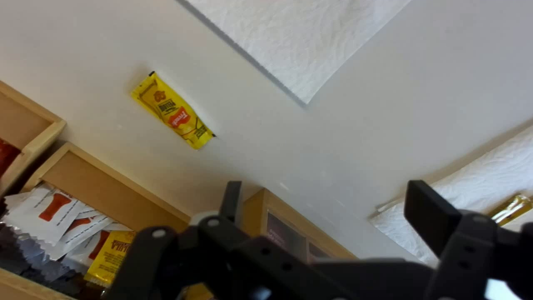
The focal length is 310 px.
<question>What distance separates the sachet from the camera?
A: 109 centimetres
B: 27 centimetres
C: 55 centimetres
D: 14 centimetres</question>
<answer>B</answer>
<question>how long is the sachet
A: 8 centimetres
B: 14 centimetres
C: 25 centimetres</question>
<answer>A</answer>
